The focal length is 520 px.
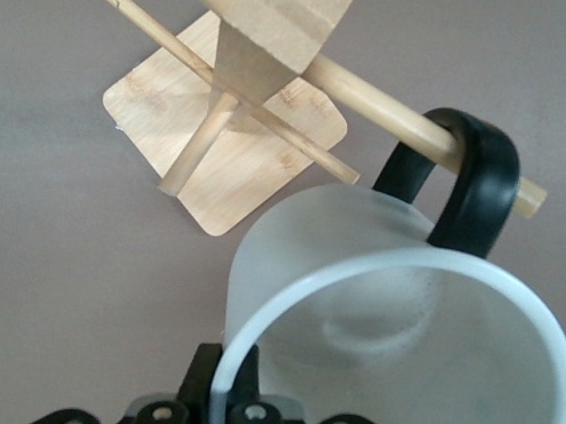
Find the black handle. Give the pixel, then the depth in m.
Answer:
[481, 183], 0.122 m

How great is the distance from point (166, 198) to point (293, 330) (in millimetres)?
281

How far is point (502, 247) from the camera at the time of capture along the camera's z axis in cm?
51.5

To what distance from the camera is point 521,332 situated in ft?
0.48

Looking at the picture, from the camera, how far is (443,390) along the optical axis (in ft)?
0.59

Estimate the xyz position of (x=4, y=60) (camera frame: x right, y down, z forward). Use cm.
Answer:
(-24.0, -13.0, 42.8)

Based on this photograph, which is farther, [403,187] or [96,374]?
[96,374]

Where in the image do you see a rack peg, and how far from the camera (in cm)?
(361, 98), 16.4 cm

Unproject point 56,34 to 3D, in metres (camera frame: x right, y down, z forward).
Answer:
(-0.196, -0.155, 0.433)

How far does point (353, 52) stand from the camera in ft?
1.56

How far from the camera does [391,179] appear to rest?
6.71 inches

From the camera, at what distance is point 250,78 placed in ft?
0.58

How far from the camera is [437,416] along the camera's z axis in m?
0.18

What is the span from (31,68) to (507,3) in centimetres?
44.4

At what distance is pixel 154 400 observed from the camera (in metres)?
0.12

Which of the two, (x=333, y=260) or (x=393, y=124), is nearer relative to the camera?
(x=333, y=260)

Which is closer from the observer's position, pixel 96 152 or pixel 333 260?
pixel 333 260

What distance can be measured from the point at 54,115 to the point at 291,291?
390 mm

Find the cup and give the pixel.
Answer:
(401, 352)

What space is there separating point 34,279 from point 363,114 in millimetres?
383
